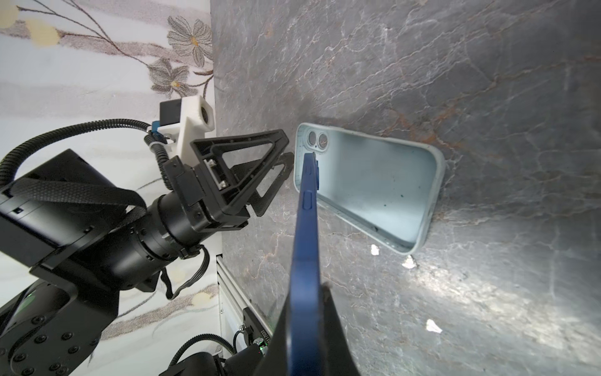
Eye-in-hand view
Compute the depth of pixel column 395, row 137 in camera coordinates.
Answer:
16 centimetres
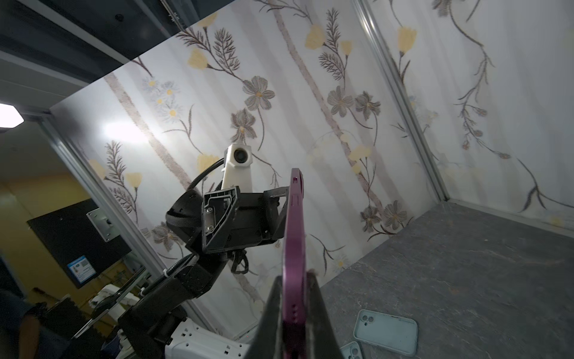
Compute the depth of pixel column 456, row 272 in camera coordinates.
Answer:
53 centimetres
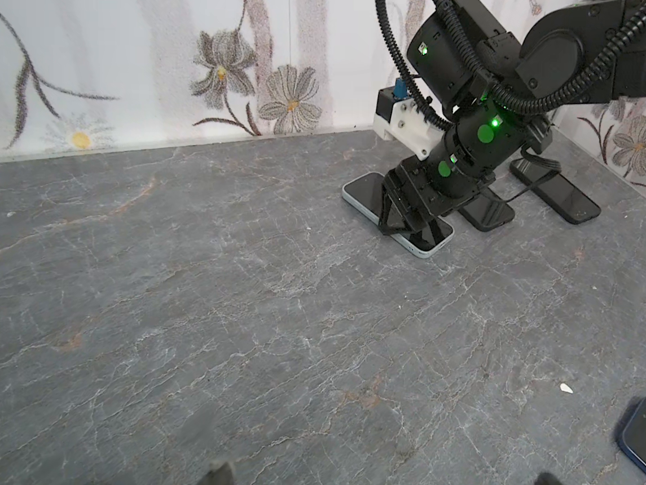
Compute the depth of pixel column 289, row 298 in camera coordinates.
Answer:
39 centimetres
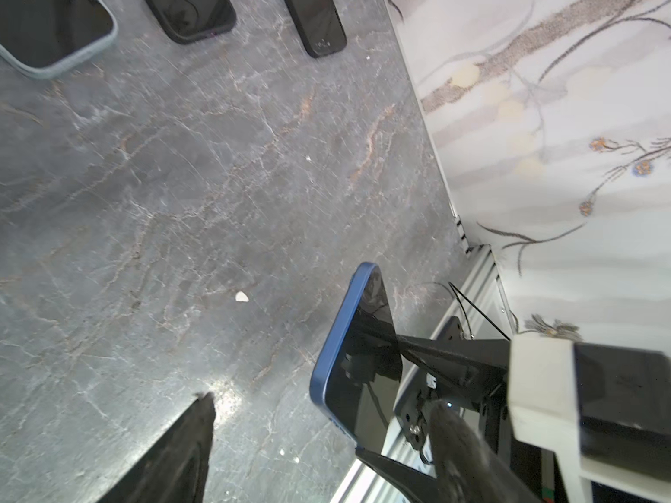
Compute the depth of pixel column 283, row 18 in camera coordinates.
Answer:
32 centimetres
